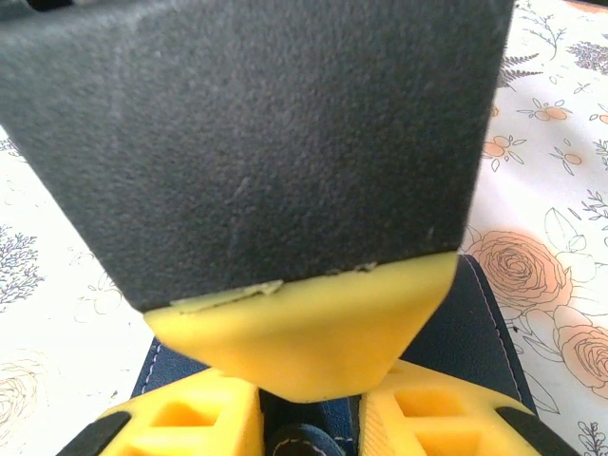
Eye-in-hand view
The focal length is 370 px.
Comparing how far the spot at x=442, y=390 and the spot at x=48, y=375 are from the camera, the nearer is the spot at x=442, y=390.
The z-distance from the camera to the spot at x=62, y=237 is 160 mm.
The depth of the spot at x=560, y=429 is 116 mm.
